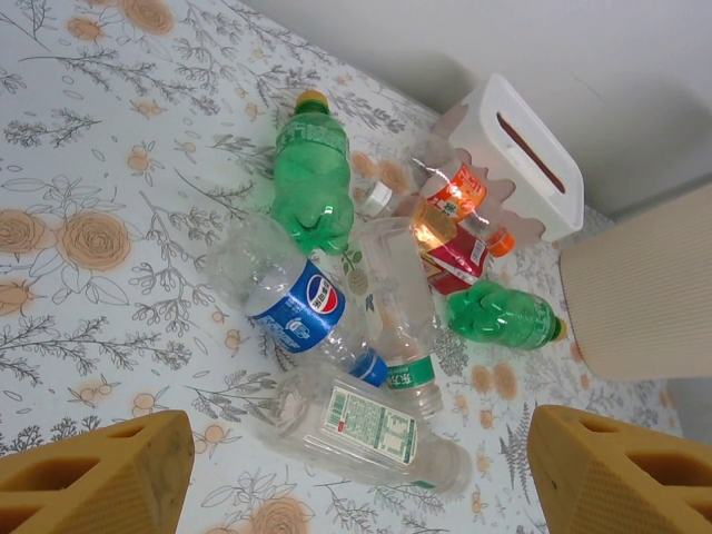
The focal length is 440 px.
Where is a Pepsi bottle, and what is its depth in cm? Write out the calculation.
Pixel: (260, 273)
Edges: (273, 338), (329, 282)
Size in the image = sqrt((329 - 273)**2 + (338 - 282)**2) = 79 px
Real size ~ 5.3 cm
Depth = focal length * real size / size in the image = 440 * 5.3 / 79 = 29.5 cm
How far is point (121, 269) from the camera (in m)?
0.276
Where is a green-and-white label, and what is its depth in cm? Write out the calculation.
Pixel: (359, 419)
Edges: (365, 445), (381, 404)
Size in the image = sqrt((381 - 365)**2 + (445 - 404)**2) = 44 px
Real size ~ 2.8 cm
Depth = focal length * real size / size in the image = 440 * 2.8 / 44 = 28.0 cm
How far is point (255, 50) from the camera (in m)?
0.407
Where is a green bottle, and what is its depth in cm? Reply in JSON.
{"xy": [313, 206], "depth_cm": 30.7}
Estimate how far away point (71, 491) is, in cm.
6.1
